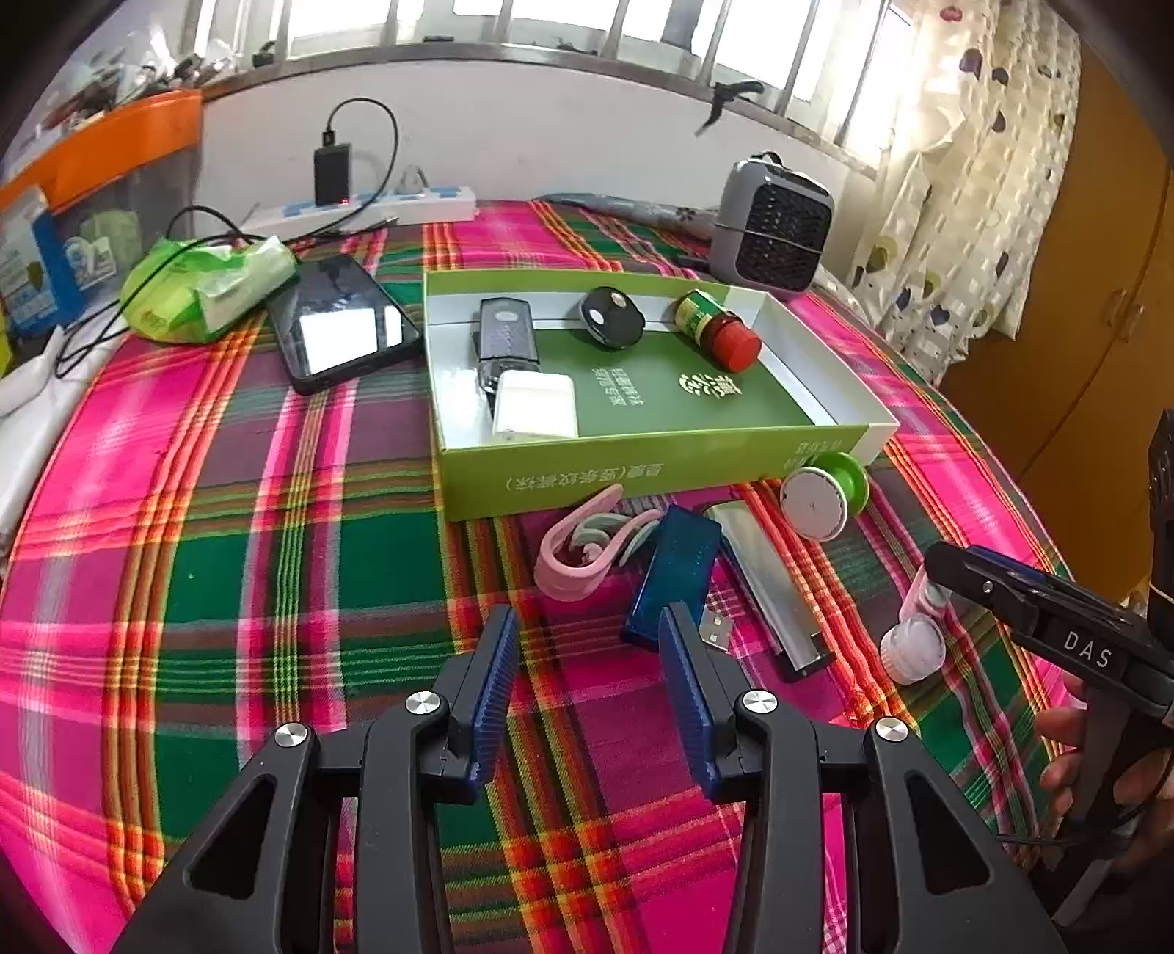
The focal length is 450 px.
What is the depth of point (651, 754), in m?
0.116
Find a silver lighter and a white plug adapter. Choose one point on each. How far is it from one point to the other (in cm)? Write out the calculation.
Silver lighter: pixel (767, 588), depth: about 15.2 cm
White plug adapter: pixel (534, 406), depth: about 17.0 cm
Gap across the image: about 10.9 cm
Depth gap = 17.0 - 15.2 = 1.8 cm
Straight-line distance = sqrt(gap across the image^2 + depth gap^2) = sqrt(10.9^2 + 1.8^2) = 11.0 cm
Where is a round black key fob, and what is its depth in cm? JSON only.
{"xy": [611, 316], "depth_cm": 24.3}
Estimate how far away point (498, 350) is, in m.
0.188
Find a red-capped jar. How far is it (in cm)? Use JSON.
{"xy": [717, 329], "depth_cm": 24.6}
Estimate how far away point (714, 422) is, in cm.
22.1
